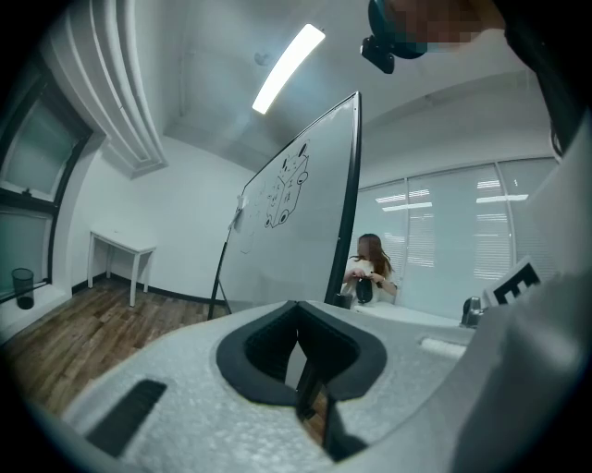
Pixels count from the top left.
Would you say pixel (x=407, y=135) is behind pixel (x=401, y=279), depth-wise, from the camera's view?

yes

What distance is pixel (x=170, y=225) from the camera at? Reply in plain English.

Seen from the camera, pixel (x=170, y=225) lies at a depth of 1.76m.

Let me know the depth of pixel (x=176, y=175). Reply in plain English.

The camera sees pixel (x=176, y=175) at a depth of 1.77m.

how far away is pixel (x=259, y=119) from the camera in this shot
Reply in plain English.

Pixel (x=259, y=119) lies at roughly 2.22m from the camera.

